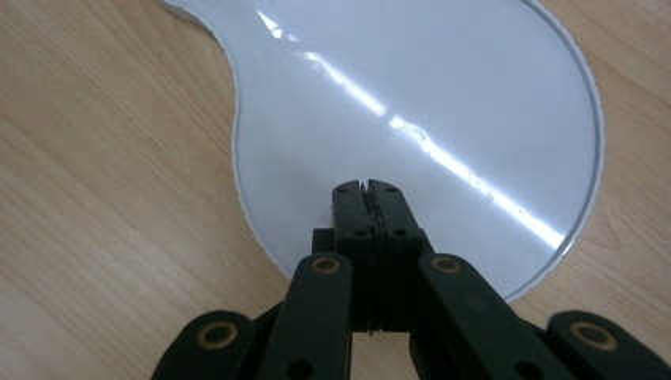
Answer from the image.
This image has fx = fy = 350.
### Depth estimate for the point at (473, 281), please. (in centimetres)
~6.6 cm.

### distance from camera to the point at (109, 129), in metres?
~0.189 m.

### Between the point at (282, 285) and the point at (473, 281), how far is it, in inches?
~5.2 in.

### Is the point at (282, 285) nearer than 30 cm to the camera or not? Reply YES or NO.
YES.

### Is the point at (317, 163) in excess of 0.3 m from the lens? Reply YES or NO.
NO.

